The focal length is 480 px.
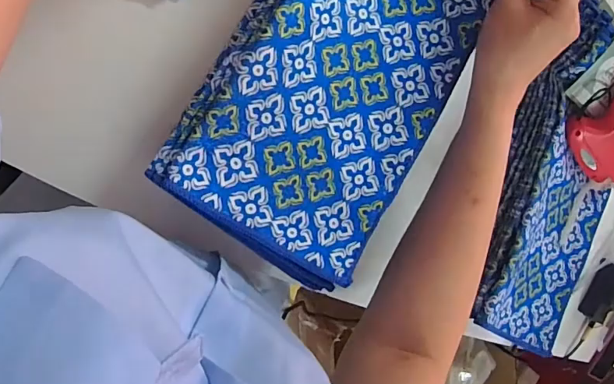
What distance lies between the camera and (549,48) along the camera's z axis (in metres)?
0.28

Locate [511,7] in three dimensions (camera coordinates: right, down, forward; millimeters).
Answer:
(141, -112, 282)

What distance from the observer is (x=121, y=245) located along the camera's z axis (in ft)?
0.74

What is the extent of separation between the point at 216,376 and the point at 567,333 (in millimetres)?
564

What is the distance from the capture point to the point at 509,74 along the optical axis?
0.29 meters

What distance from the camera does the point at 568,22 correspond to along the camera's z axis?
0.897 feet

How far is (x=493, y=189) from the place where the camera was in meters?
0.33

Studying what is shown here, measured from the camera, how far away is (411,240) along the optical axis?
0.35 m

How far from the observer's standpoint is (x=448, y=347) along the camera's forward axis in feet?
1.11

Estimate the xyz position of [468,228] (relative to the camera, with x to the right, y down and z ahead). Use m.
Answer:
(0.113, 0.029, 0.324)

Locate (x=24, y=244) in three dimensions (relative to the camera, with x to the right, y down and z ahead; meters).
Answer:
(-0.101, 0.024, 0.153)

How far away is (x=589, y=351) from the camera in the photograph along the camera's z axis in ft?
1.97

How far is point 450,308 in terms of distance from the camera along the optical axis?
33.2 cm
